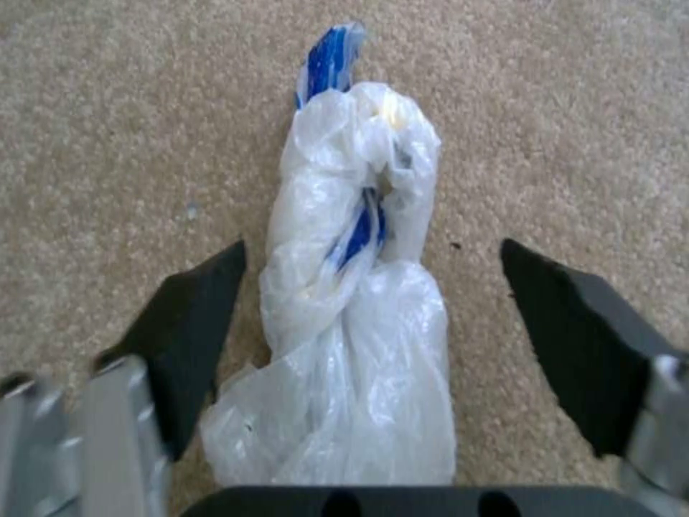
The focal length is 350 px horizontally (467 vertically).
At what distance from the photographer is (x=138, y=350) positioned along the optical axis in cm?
7.7

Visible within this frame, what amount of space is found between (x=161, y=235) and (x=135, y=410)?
0.378ft

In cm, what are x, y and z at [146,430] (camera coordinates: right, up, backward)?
(-4.0, -2.6, -6.8)

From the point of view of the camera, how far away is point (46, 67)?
0.213 metres

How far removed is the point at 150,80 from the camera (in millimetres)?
210

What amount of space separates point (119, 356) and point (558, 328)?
113 mm

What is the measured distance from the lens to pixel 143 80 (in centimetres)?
21.0

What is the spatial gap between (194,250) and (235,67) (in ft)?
0.309

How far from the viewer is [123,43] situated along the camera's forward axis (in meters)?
0.223

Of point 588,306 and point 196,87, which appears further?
point 196,87

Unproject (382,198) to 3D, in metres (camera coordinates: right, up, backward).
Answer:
(0.014, 0.017, -0.138)

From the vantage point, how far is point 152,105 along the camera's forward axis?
0.661 feet

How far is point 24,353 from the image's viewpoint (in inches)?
5.77

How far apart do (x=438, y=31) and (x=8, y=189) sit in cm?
24.0

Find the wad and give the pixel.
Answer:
(352,302)

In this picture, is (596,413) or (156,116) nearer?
(596,413)

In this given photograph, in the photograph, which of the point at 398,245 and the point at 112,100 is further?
the point at 112,100

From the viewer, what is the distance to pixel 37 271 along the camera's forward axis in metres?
0.162
